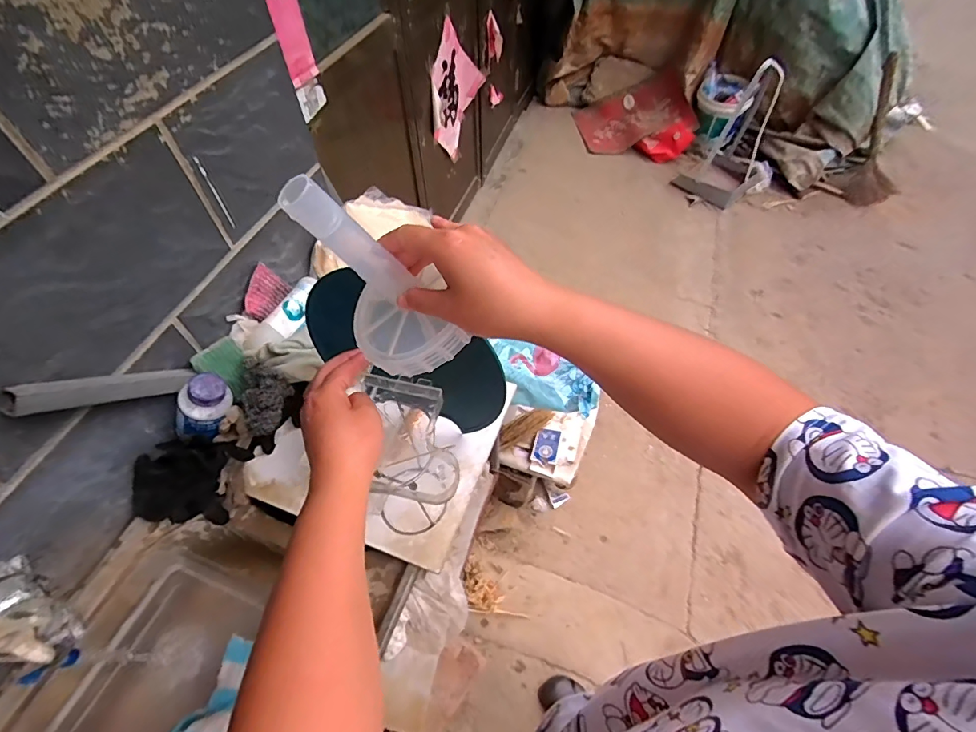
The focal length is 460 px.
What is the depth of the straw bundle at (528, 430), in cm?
106.3
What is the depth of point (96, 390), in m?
0.55
